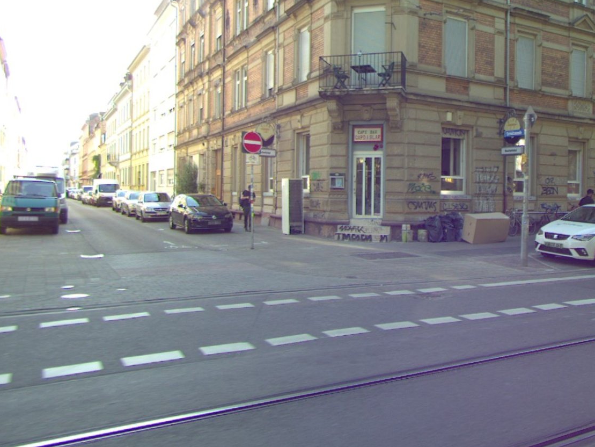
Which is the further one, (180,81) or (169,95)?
(169,95)

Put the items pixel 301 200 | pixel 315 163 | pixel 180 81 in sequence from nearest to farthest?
pixel 315 163, pixel 301 200, pixel 180 81

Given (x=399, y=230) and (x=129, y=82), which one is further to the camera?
(x=129, y=82)

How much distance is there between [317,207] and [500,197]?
6.91 metres

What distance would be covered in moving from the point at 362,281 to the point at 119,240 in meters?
9.29

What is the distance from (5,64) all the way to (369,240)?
50.9 metres

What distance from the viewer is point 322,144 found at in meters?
18.1

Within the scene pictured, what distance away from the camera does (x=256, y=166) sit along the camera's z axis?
24.3m

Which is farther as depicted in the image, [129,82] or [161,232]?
[129,82]

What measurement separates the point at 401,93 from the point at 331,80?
2.44 m

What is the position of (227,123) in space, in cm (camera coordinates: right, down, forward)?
(-359, -495, 2753)

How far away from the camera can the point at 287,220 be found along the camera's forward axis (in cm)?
1929

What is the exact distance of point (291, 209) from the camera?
19.4m

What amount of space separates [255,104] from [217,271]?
15718 millimetres

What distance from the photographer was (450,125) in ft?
59.8

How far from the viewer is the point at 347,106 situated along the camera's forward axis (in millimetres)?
17605

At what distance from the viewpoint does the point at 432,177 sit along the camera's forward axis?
17656mm

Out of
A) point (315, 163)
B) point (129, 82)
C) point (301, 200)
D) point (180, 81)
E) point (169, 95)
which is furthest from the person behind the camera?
point (129, 82)

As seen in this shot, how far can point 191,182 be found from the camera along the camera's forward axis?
112 ft

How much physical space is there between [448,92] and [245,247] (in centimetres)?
881

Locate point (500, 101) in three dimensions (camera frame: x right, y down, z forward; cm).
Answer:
(737, -423, 1842)

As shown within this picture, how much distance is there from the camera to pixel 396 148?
17059mm

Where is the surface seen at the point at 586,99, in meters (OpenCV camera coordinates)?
(12.17, -5.01, 21.03)
